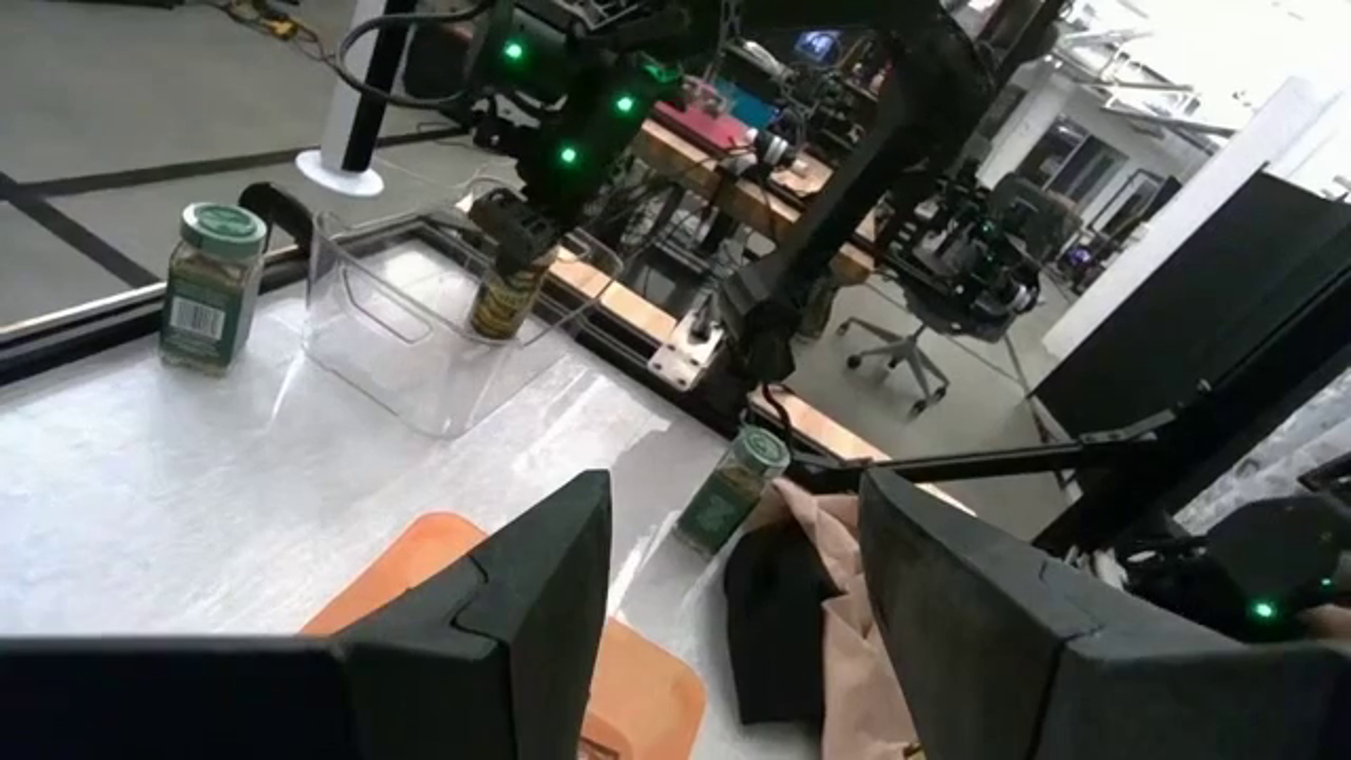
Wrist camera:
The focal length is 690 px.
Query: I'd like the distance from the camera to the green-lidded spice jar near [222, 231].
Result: It's roughly 40.9 centimeters from the lens.
